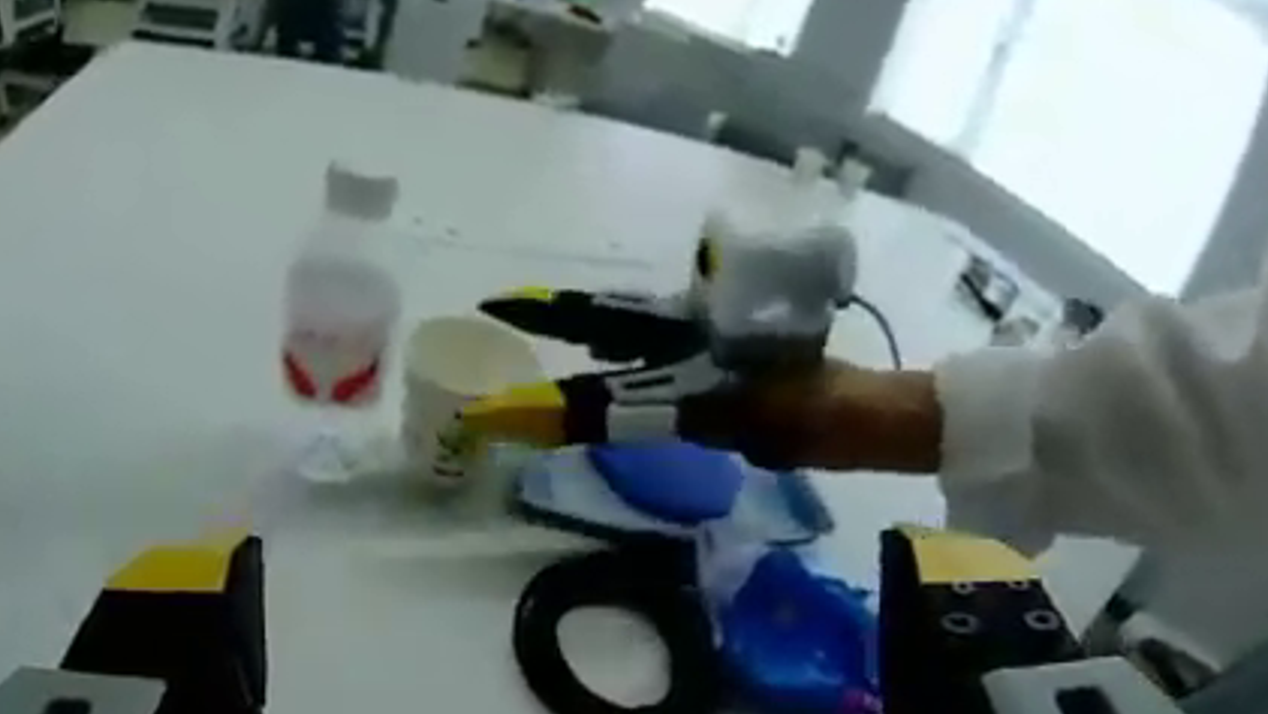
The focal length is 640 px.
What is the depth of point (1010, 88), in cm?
208.7
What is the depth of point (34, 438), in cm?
25.5
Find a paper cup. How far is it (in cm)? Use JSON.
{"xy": [465, 357], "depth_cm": 34.2}
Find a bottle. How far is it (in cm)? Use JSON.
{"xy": [344, 296], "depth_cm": 26.5}
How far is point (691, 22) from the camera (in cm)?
396.3
